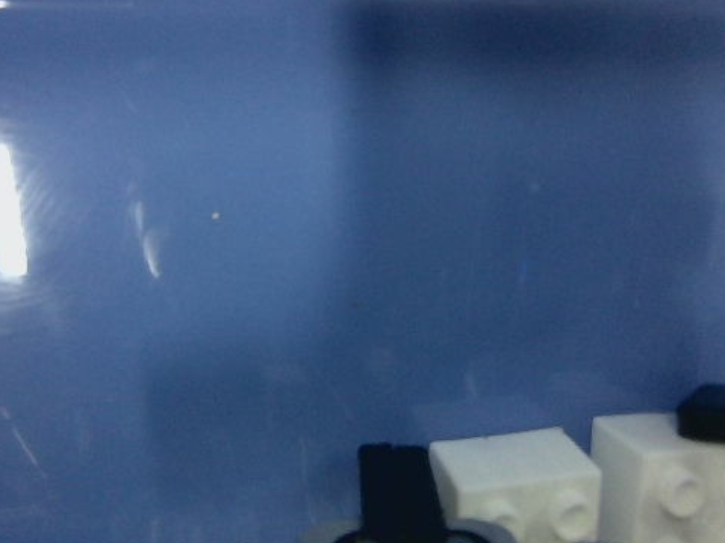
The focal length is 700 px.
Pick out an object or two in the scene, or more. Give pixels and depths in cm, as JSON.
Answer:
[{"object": "tray floor", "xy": [227, 176], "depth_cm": 14.0}]

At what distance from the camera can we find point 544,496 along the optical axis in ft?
0.49

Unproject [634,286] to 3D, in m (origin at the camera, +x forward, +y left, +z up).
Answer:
(0.166, -0.063, -0.003)

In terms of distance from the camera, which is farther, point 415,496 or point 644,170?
point 644,170

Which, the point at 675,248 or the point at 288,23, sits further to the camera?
the point at 675,248

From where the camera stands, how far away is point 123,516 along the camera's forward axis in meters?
0.15

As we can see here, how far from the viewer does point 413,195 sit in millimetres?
149

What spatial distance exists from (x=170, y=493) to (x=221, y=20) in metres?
0.10

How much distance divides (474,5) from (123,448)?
0.12m

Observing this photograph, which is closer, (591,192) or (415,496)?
(415,496)

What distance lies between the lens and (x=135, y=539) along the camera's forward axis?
157 millimetres

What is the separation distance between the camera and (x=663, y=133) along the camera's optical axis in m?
0.16

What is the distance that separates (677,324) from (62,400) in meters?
0.14

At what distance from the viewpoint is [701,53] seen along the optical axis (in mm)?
154

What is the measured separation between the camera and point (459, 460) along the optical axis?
0.16 m

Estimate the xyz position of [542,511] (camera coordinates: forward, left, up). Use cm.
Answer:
(15.0, -3.7, -5.0)

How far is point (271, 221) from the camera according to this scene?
14.4 cm

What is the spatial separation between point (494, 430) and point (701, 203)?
0.07 m
